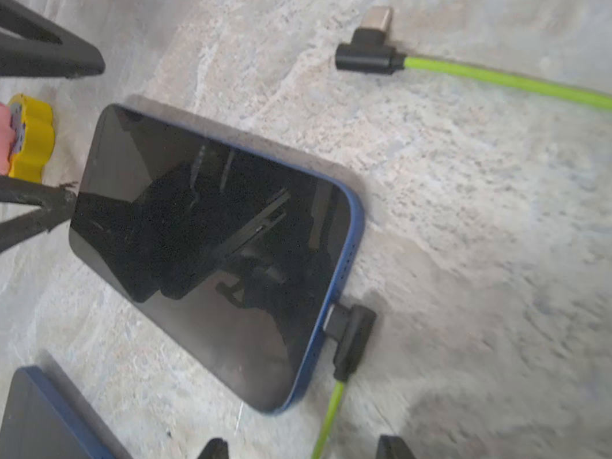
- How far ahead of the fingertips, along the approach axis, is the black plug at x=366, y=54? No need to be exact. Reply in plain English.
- 59 mm or so.
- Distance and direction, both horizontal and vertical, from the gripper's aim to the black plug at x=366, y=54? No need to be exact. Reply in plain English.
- 13 mm right and 81 mm up to line up with the black plug at x=366, y=54.
